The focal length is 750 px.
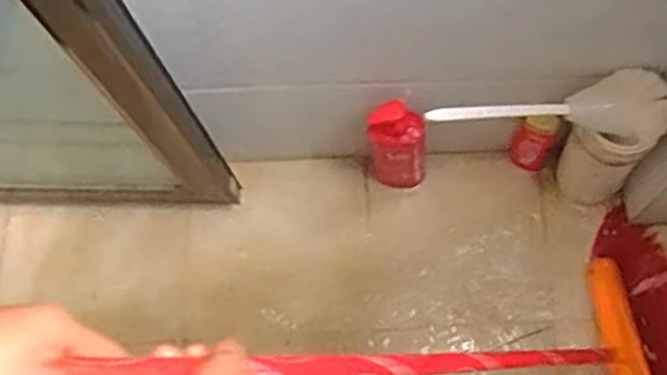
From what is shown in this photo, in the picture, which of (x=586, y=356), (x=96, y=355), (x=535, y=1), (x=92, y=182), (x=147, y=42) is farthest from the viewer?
(x=92, y=182)

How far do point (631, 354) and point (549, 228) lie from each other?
23.8 cm

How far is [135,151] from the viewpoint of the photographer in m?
1.089

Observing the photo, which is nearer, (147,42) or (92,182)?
(147,42)

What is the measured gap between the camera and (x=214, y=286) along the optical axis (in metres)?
1.257

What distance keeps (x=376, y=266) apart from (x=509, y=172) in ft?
0.925

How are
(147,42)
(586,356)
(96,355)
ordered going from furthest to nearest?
(586,356) > (147,42) > (96,355)

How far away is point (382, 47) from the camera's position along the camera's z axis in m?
0.953

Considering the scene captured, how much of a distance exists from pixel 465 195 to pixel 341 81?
0.361 meters

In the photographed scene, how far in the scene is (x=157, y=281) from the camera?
4.146 ft

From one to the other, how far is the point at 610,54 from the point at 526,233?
0.384m

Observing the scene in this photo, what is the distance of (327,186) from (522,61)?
1.515ft

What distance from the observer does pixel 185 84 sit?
41.09 inches

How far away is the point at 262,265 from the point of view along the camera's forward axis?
1267mm

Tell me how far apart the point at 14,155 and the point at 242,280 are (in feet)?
1.246

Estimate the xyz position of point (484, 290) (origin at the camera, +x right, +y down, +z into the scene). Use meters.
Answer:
(0.248, 0.169, 1.223)

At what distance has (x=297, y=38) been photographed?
3.056 ft

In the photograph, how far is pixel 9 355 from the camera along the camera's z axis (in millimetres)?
432

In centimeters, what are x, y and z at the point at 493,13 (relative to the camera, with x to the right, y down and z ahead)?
(19.0, -20.7, 87.0)

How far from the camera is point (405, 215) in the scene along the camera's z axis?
1.290 meters

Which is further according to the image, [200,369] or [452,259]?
[452,259]

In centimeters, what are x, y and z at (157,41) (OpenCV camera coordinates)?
(-20.6, -17.5, 92.8)

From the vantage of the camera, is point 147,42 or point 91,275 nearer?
point 147,42
